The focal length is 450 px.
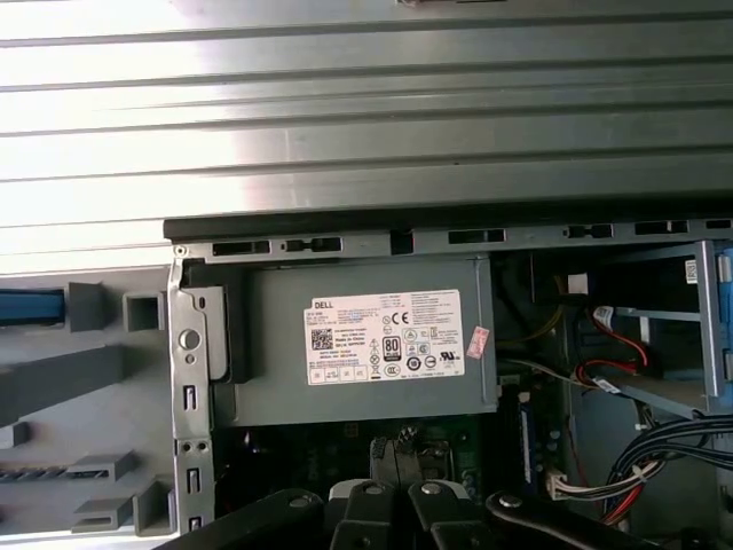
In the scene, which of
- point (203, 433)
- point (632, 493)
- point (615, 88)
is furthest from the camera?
point (615, 88)

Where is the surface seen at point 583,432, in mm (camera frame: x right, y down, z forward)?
(177, 124, 367)

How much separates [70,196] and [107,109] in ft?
0.262

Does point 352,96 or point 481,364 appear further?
point 352,96

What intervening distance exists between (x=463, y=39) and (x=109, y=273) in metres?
0.360

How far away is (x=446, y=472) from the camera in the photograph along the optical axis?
0.355 metres

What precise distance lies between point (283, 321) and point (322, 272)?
3.1cm

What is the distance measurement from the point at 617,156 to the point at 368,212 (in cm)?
28.8

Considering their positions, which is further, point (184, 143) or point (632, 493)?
point (184, 143)

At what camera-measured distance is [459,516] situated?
95mm

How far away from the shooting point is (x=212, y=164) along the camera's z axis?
38.0cm

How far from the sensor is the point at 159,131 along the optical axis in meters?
0.380

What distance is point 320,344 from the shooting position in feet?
0.726

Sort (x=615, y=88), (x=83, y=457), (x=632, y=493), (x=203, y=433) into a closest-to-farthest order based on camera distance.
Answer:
1. (x=203, y=433)
2. (x=632, y=493)
3. (x=83, y=457)
4. (x=615, y=88)

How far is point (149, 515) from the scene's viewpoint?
1.104 feet

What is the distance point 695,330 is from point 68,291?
0.436 metres

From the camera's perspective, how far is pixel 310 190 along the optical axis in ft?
1.252

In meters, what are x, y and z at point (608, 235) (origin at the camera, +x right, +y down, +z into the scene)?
(0.117, -0.021, 0.217)

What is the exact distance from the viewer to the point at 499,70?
0.389 metres

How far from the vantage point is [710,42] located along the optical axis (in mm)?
393

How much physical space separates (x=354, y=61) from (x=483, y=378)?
0.295m

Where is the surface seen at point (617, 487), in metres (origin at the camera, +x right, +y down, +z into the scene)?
(0.177, 0.146, 0.316)

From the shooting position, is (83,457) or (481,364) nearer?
(481,364)
